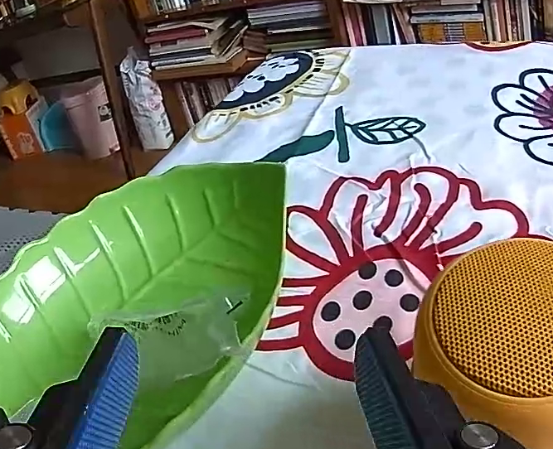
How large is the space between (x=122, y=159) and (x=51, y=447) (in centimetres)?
216.7

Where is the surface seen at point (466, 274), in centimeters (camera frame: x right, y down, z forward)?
(6.0, 1.6, 15.3)

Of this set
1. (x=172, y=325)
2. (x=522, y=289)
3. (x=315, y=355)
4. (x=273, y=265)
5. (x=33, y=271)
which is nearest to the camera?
(x=522, y=289)

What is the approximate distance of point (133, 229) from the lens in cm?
32.6

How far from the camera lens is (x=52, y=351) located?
0.274 meters

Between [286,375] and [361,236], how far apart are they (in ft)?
0.321

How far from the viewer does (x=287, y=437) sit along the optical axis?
0.693 feet

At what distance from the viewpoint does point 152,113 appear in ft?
6.616

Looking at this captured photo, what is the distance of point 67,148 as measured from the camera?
239.0 cm

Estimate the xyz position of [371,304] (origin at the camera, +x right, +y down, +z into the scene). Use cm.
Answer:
(4.9, 4.1, 25.7)

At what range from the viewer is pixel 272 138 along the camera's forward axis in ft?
1.357

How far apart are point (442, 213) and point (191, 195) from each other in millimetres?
158

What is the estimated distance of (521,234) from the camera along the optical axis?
0.866 ft

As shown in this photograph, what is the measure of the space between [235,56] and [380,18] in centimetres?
55.4

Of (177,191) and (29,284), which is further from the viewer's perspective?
(177,191)

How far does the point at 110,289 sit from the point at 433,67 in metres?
0.341

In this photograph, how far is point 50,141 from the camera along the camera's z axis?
2415 millimetres

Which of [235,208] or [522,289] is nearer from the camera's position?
[522,289]

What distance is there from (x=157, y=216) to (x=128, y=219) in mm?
19

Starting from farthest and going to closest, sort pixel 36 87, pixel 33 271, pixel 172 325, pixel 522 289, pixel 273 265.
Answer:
1. pixel 36 87
2. pixel 33 271
3. pixel 273 265
4. pixel 172 325
5. pixel 522 289

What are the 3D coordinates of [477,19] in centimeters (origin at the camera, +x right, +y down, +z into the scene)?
(62.0, -61.8, 138.6)

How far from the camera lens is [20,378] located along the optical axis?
0.255 m

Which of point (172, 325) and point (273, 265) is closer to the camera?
point (172, 325)
